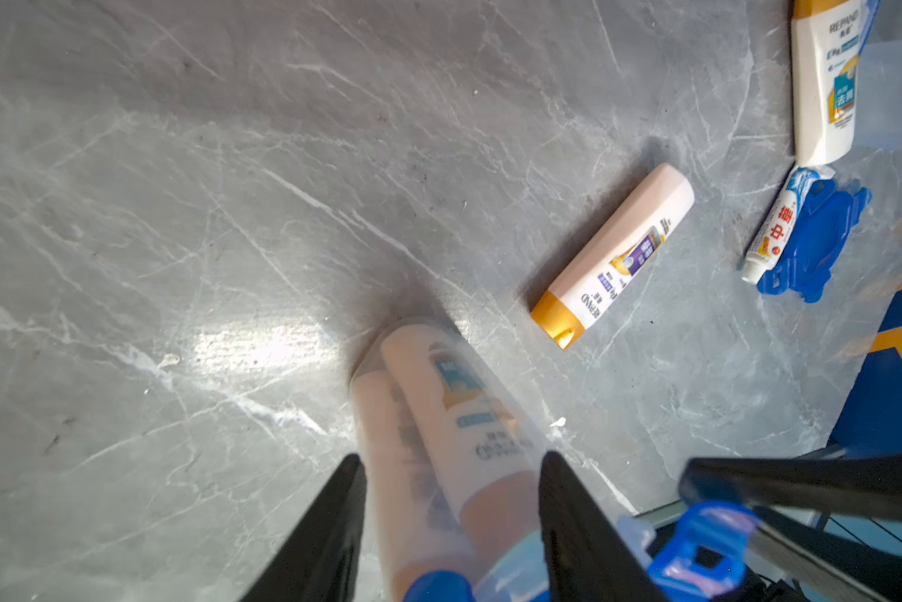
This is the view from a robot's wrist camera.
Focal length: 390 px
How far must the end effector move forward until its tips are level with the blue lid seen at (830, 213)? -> 24.6 centimeters
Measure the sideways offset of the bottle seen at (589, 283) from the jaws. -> right: 7.9 centimeters
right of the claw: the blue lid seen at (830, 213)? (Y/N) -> Y
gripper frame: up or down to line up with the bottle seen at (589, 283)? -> down
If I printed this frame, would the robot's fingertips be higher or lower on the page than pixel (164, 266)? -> lower
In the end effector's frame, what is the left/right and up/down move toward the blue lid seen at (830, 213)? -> right: 31.7 centimeters, down: 3.3 centimeters
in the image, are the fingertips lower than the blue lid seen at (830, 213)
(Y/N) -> Y
